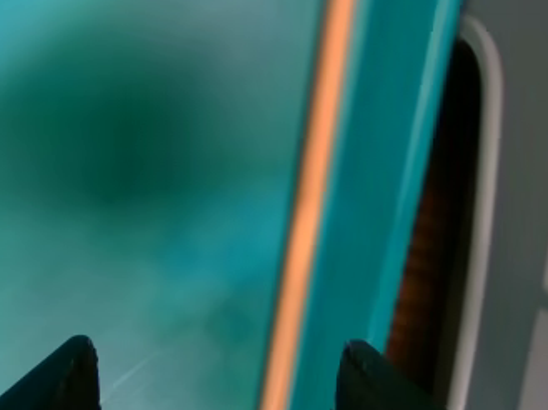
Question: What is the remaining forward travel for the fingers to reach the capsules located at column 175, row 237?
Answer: Not in frame.

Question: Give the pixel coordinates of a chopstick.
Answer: column 312, row 172

